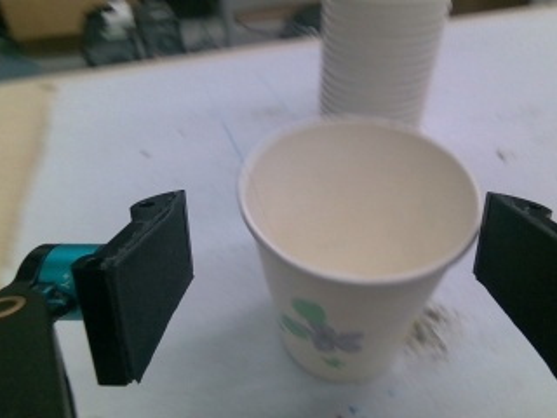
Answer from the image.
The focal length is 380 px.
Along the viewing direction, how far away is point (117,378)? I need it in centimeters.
about 7.2 cm

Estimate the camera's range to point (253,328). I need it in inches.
about 6.6 in

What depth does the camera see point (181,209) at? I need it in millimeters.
about 97 mm

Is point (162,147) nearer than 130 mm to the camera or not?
no

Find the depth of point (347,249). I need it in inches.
about 5.8 in

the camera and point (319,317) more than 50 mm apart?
yes

